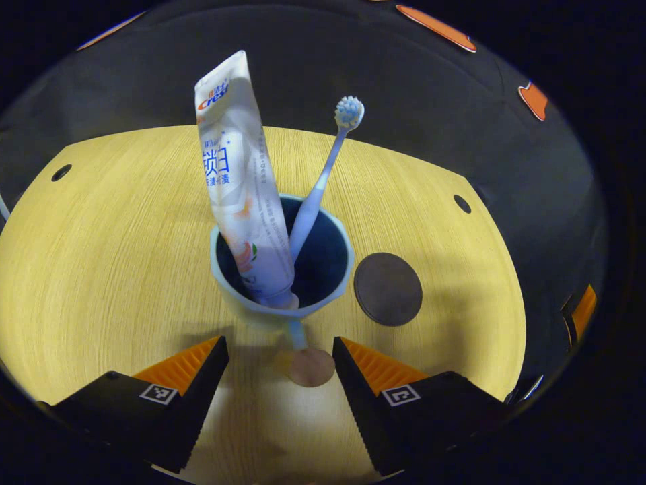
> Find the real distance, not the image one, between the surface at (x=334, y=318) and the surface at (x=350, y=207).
Somewhere around 165mm.
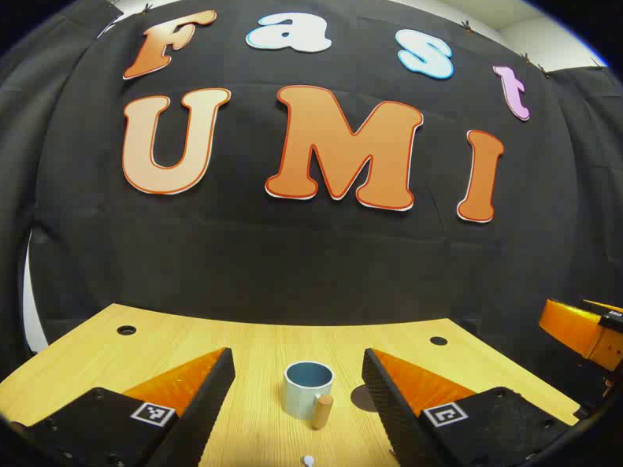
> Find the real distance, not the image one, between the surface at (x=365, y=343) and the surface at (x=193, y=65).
Somewhere around 914mm.
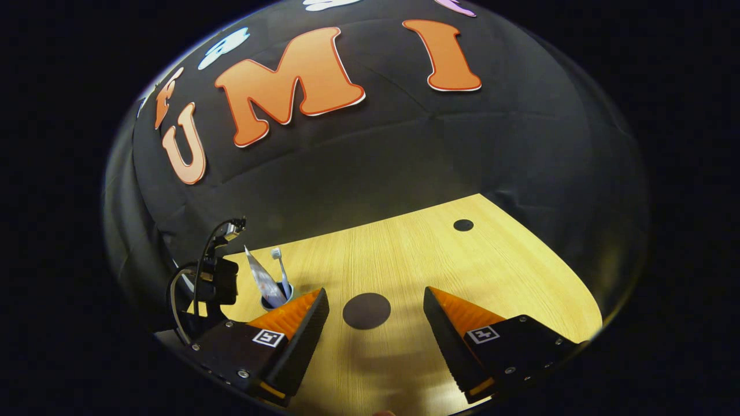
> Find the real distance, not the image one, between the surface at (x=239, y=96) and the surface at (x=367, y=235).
Somewhere around 571mm.
